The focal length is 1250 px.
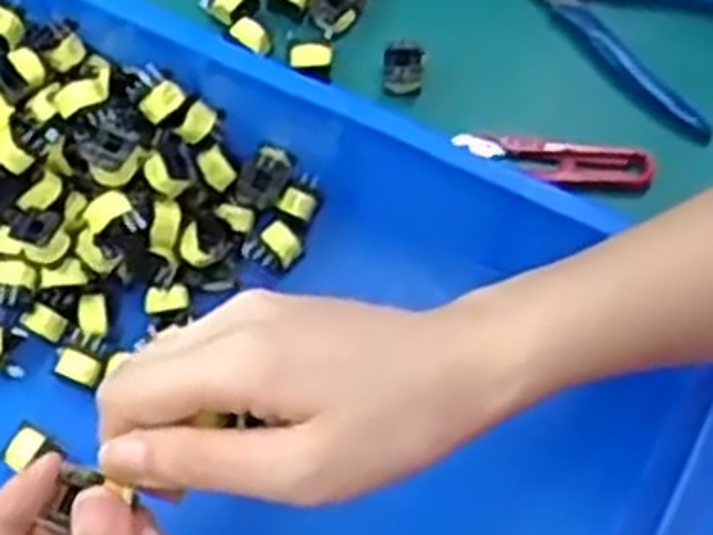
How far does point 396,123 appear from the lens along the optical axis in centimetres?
47.3

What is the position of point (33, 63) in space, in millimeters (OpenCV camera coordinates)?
(-128, -81, 498)

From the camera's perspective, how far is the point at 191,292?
53.3cm

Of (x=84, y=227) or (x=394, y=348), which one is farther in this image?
(x=84, y=227)

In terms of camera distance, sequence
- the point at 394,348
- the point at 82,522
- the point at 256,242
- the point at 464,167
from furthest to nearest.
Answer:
the point at 256,242
the point at 464,167
the point at 394,348
the point at 82,522

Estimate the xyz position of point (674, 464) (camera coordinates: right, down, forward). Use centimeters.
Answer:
(13.2, 8.2, 52.0)

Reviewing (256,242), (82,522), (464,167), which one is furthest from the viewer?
(256,242)

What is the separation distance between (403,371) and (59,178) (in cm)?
20.4

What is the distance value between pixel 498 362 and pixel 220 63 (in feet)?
0.590

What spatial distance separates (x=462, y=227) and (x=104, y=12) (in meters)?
0.175

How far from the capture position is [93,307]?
526 millimetres

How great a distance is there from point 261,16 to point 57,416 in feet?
0.673

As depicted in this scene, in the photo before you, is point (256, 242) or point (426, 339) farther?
point (256, 242)

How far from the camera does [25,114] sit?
1.681 ft

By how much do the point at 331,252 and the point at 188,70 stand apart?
10.7 cm

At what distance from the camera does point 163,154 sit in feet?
1.657

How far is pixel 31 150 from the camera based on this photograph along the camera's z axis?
498mm

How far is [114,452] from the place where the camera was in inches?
14.19

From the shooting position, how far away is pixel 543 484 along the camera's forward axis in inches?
20.83

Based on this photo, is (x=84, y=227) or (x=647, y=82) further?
(x=647, y=82)

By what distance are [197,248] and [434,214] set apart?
0.343ft

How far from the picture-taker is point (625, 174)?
563 millimetres

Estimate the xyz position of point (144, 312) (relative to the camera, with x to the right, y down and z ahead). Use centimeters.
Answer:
(-9.0, 1.9, 53.0)
